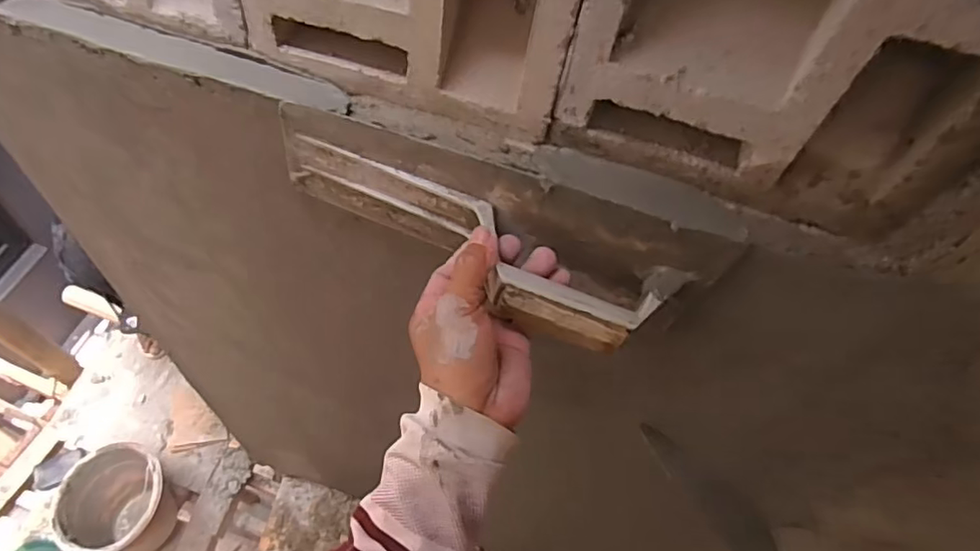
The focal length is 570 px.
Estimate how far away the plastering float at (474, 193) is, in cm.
37.7
